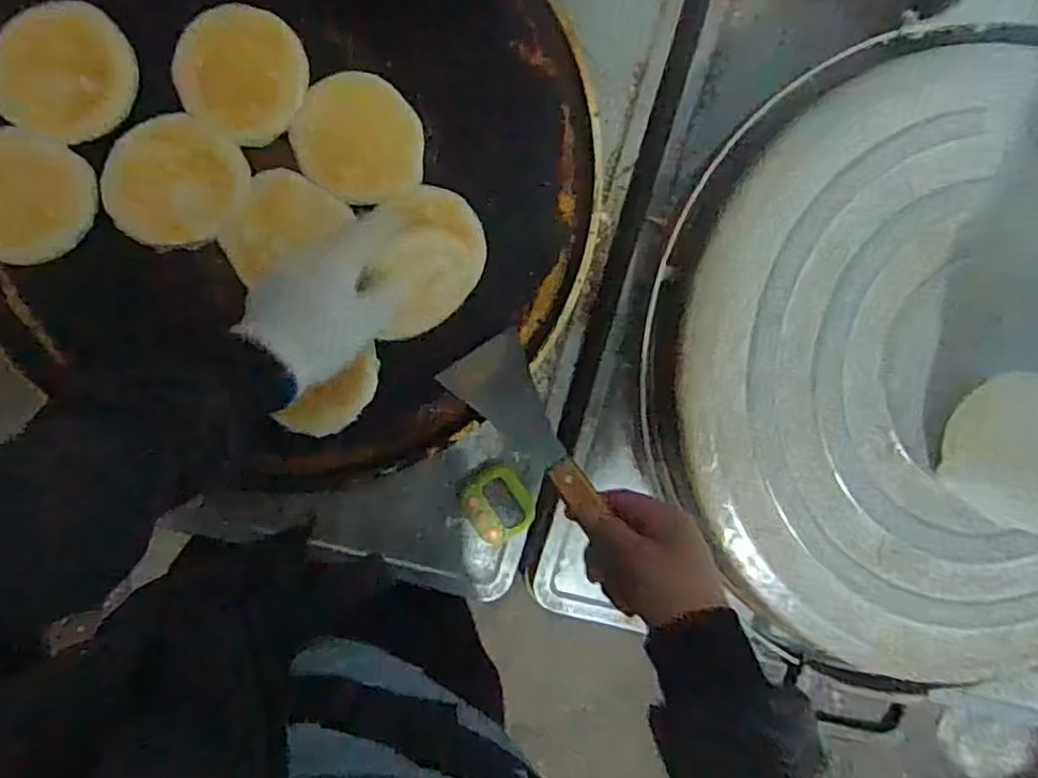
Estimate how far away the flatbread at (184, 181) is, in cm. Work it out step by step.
Opposite edges: (100, 181), (250, 181)
Real size ≈ 12.6 cm
Apparent size = 250 - 100 = 150 px
Focal length ≈ 670 px
Depth = focal length · real size / apparent size = 670 · 12.6 / 150 = 56.3 cm
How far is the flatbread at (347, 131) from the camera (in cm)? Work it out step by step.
Opposite edges: (288, 138), (424, 138)
Real size ≈ 11.7 cm
Apparent size = 424 - 288 = 136 px
Depth = focal length · real size / apparent size = 670 · 11.7 / 136 = 57.6 cm
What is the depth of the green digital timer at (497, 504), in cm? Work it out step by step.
Opposite edges: (477, 468), (519, 535)
Real size ≈ 7.7 cm
Apparent size = √((519 - 477)² + (535 - 468)²) = 79 px
Depth = focal length · real size / apparent size = 670 · 7.7 / 79 = 65.3 cm
